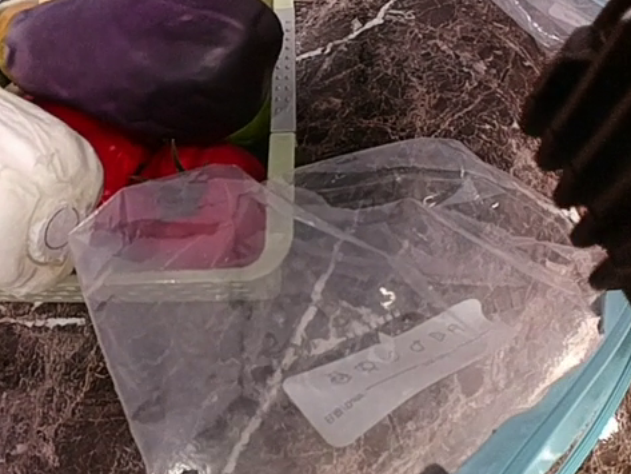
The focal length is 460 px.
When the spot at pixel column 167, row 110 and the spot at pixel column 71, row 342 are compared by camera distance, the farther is the spot at pixel column 71, row 342.
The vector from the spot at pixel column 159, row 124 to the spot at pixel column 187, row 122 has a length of 12 mm.
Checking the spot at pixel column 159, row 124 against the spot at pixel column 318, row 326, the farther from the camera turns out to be the spot at pixel column 318, row 326.
